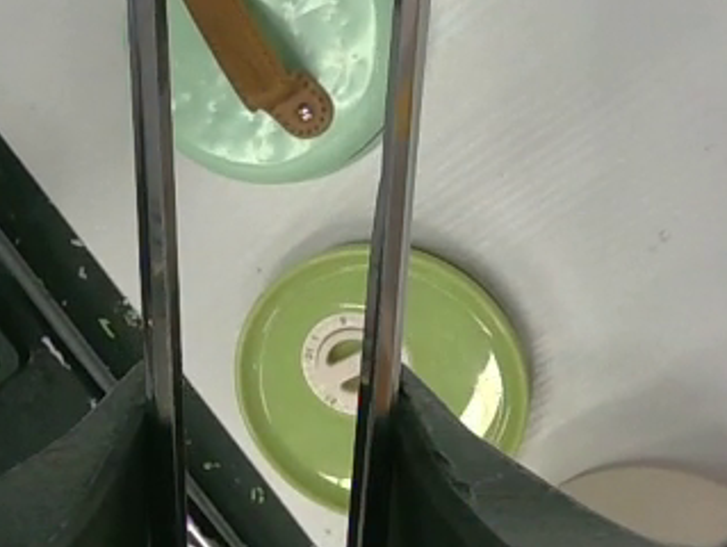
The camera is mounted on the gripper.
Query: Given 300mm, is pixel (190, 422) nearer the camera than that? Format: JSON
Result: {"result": false}
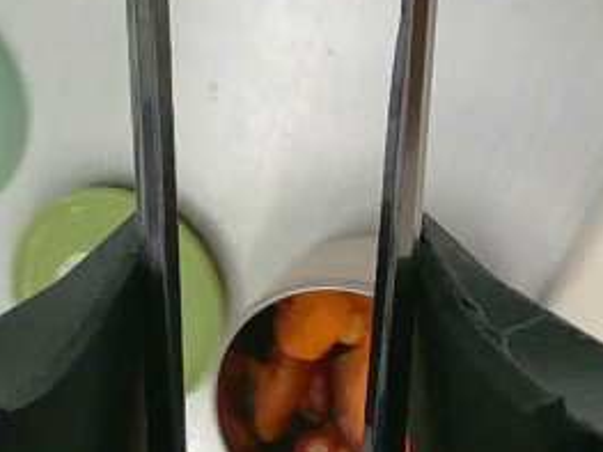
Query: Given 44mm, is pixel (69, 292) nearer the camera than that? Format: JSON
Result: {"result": false}
